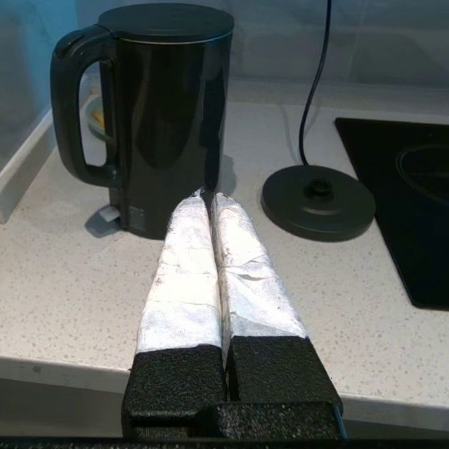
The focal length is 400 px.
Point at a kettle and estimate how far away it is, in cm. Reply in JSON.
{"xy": [156, 44], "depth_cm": 34.5}
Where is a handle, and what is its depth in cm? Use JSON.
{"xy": [84, 47], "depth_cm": 34.0}
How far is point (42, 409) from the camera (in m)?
0.461
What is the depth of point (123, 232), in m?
0.488
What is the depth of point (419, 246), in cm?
45.9
